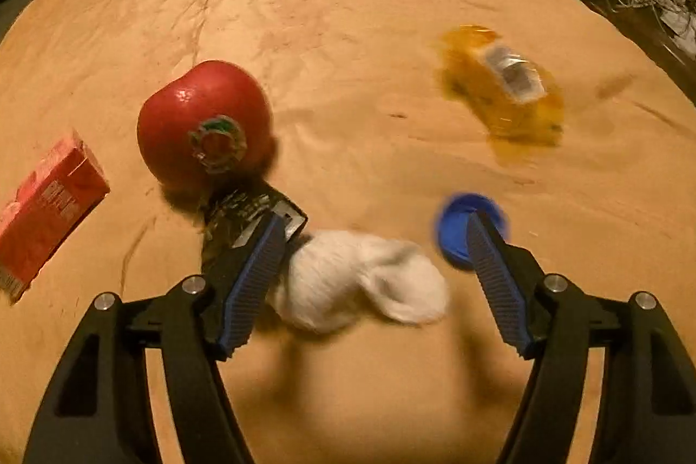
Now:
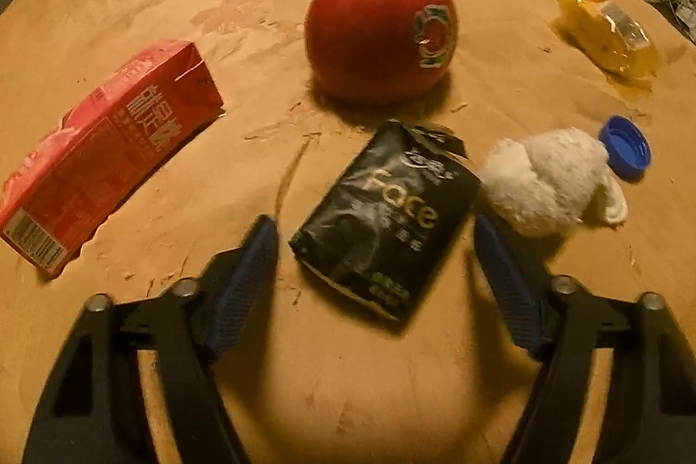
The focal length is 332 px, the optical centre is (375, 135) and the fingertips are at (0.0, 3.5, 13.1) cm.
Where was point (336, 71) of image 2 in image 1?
[157, 169]
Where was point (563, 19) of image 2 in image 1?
[450, 67]
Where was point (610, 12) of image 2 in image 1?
[495, 59]
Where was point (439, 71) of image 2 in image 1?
[243, 164]
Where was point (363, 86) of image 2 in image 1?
[177, 182]
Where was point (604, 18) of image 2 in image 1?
[486, 68]
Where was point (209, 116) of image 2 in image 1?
[99, 196]
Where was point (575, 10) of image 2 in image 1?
[453, 59]
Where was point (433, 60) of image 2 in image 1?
[218, 166]
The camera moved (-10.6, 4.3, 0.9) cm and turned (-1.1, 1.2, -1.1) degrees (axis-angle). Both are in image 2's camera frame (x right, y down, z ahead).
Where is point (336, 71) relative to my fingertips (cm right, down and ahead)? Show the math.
In image 1: (157, 169)
Lens distortion: too large to triangulate
Estimated depth ≈ 14.1 cm
Right of the camera = (x - centre x) × depth / focal length = (336 - 375) × 14.1 / 332 = -1.7 cm
Down from the camera = (y - centre y) × depth / focal length = (71 - 135) × 14.1 / 332 = -2.7 cm
From the fingertips = (right, down, depth) - fingertips = (-1.7, -2.7, 14.1) - (0.0, 3.5, 13.1) = (-1.7, -6.2, 1.0) cm
Between the fingers? no
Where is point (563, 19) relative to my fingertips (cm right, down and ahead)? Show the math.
In image 1: (450, 67)
Lens distortion: too large to triangulate
Estimated depth ≈ 23.0 cm
Right of the camera ≈ 15.6 cm
Down from the camera ≈ -9.6 cm
From the fingertips = (right, down, depth) - fingertips = (15.6, -9.6, 23.0) - (0.0, 3.5, 13.1) = (15.6, -13.1, 9.9) cm
Between the fingers? no
